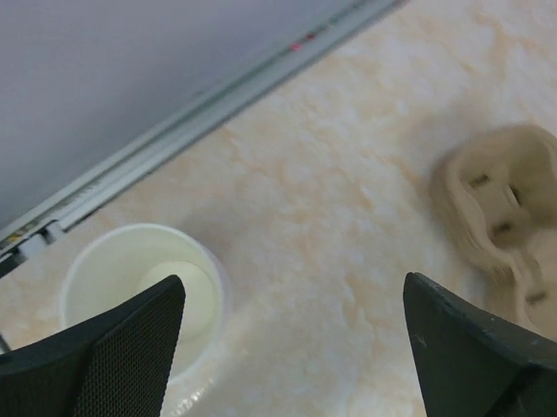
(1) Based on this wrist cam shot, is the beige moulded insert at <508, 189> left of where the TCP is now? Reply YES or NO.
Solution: NO.
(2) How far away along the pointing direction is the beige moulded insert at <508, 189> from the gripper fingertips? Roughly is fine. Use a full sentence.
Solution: Moving straight along its axis, the tool tip reaches the level of the beige moulded insert at <508, 189> after 0.18 m.
